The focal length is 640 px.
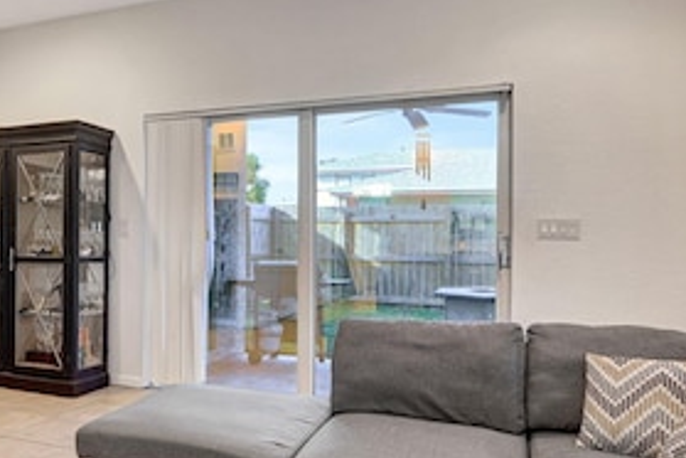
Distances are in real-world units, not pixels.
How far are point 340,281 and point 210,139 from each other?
4.53 ft

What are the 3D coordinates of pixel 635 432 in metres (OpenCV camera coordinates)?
(0.91, 0.67, 2.38)

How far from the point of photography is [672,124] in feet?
13.0

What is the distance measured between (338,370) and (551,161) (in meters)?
1.99

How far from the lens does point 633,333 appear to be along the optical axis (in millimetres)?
2774

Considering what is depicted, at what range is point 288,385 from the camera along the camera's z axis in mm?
4442

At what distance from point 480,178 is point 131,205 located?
7.95 feet

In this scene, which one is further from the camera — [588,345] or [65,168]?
[65,168]

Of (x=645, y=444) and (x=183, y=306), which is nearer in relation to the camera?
(x=645, y=444)

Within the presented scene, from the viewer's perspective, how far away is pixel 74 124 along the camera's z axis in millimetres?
4274

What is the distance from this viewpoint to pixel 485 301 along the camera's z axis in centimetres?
425

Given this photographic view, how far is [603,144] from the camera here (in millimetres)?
4034

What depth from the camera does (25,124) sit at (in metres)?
4.64

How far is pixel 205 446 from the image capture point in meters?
2.25

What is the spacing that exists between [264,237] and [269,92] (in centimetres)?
100

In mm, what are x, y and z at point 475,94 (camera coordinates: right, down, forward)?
(734, -808, 4225)

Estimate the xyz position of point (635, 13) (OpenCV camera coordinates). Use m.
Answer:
(1.50, -1.16, 4.00)

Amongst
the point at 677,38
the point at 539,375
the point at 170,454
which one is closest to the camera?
the point at 170,454

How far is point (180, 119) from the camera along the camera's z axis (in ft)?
15.0

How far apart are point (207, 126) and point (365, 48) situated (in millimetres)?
1206

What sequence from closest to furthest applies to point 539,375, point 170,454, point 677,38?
point 170,454
point 539,375
point 677,38

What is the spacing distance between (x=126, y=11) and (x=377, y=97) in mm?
2001

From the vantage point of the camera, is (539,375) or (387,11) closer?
(539,375)
